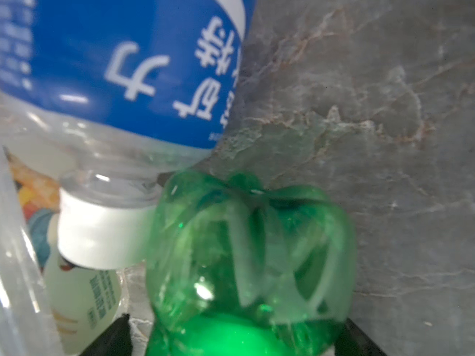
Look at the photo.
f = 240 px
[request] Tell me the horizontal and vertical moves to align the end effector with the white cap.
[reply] 38 mm to the left; 44 mm up
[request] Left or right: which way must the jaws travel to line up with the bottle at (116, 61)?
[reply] left
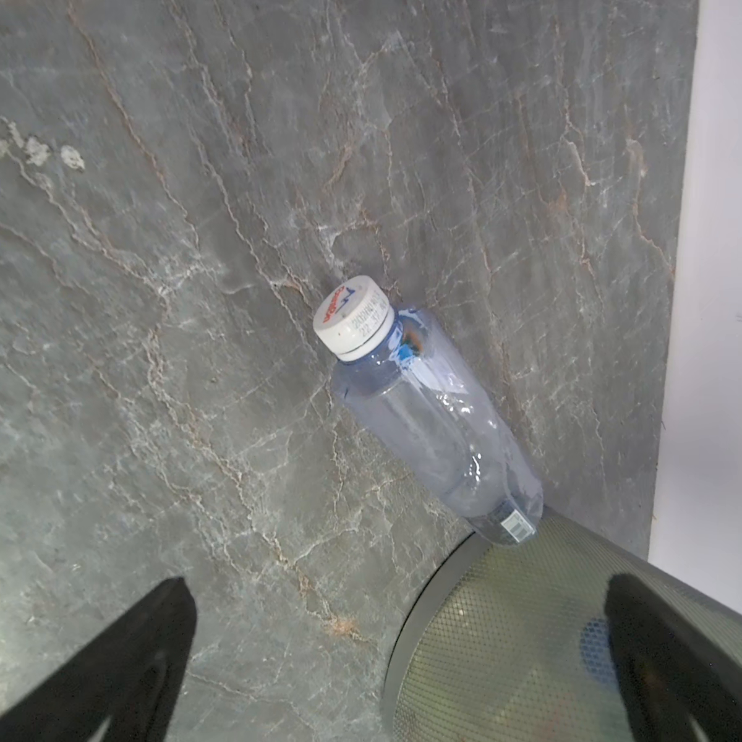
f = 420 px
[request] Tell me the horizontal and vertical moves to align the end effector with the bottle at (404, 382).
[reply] 8 mm to the right; 4 mm up
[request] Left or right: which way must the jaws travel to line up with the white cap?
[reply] left
